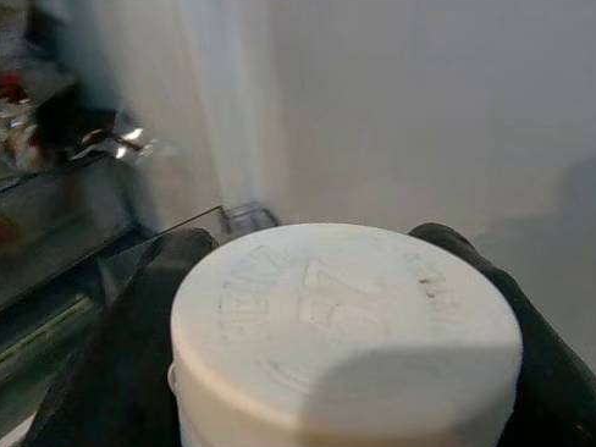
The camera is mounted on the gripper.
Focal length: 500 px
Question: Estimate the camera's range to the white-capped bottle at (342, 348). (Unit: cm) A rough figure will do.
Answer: 6 centimeters

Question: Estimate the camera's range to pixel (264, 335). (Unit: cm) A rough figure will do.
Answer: 6 centimeters

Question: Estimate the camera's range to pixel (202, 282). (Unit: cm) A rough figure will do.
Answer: 6 centimeters

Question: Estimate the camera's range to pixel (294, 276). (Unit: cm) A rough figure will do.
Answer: 6 centimeters

